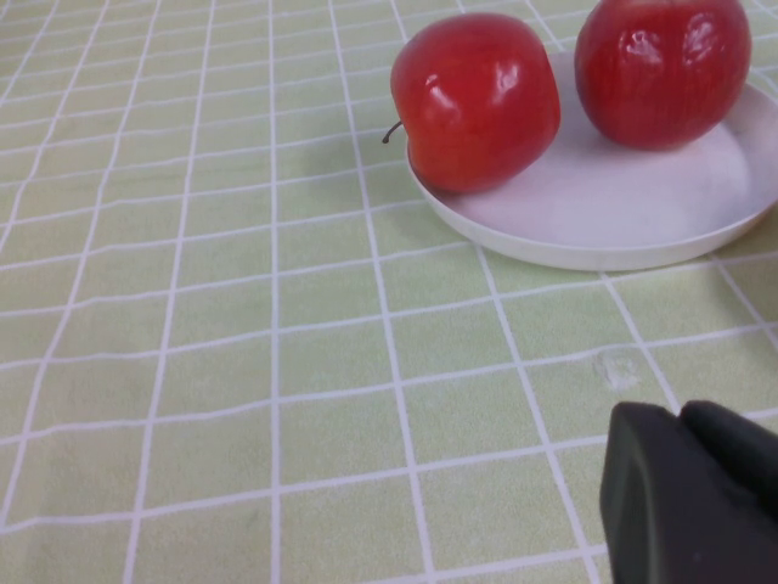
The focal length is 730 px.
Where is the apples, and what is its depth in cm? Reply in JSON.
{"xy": [477, 101], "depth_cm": 31.5}
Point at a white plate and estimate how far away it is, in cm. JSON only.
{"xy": [608, 208], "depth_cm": 34.8}
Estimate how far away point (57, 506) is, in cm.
26.4
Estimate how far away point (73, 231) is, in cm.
39.0
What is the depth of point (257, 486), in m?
0.260
